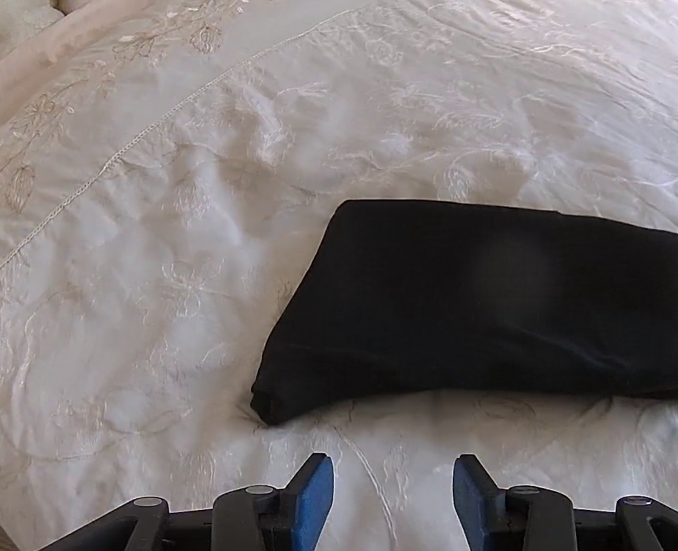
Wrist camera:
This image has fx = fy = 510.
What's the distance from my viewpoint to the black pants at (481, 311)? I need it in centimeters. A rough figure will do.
around 34 cm
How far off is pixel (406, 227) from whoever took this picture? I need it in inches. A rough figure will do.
around 15 in
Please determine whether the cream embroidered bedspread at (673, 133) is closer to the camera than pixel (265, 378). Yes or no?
no
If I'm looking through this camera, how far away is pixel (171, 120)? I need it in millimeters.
around 509 mm
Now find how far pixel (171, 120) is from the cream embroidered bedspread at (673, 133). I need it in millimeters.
around 547 mm
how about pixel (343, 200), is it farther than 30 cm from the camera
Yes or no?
yes
